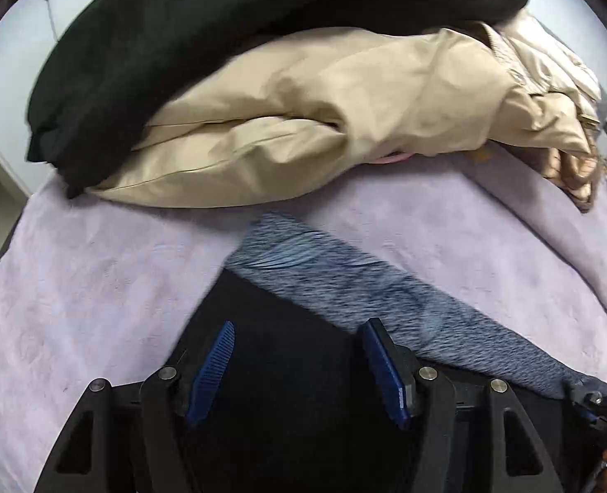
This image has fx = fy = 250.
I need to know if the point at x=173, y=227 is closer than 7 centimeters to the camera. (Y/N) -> N
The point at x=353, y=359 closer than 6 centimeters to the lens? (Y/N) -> N
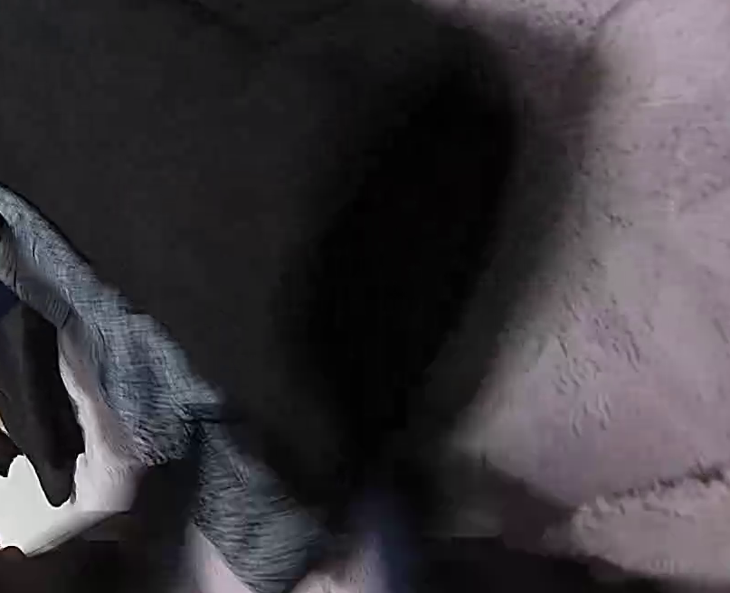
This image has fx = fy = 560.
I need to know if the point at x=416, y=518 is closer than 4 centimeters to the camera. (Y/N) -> N
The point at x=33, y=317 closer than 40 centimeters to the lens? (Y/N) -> Y
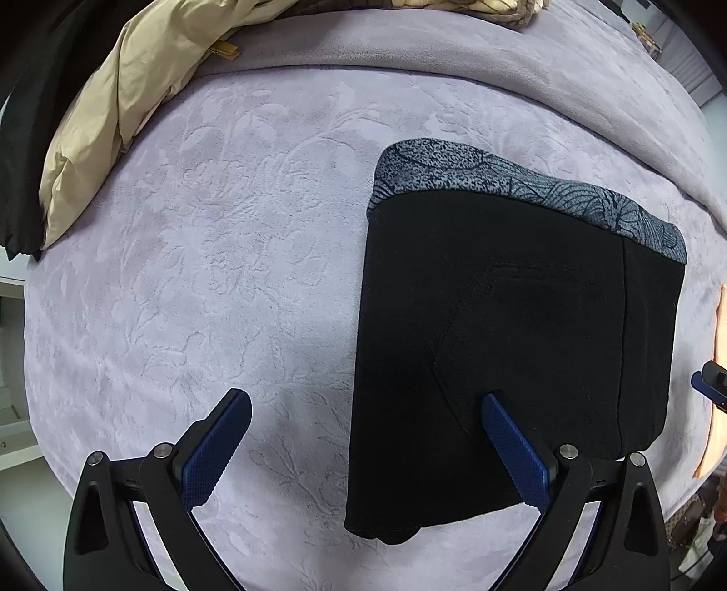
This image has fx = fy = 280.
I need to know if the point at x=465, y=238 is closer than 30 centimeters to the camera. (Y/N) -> Y
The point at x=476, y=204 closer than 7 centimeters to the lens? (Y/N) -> N
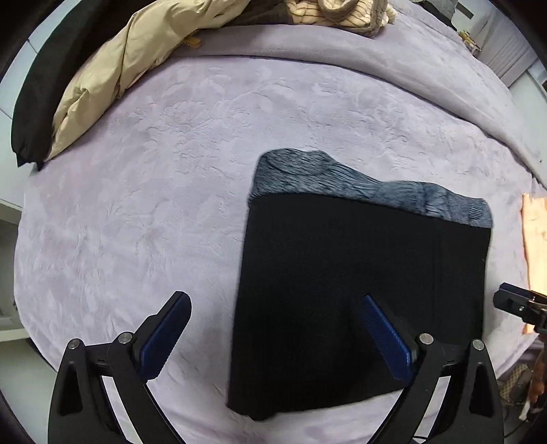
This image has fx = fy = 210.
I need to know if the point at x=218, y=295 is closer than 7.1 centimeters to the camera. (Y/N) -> N
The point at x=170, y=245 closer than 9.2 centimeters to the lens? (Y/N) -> N
